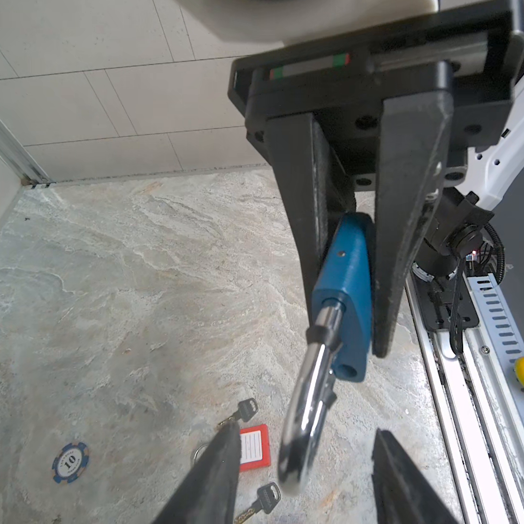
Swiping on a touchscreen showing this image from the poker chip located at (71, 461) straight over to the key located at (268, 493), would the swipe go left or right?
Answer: right
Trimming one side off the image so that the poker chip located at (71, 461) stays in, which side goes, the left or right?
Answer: right
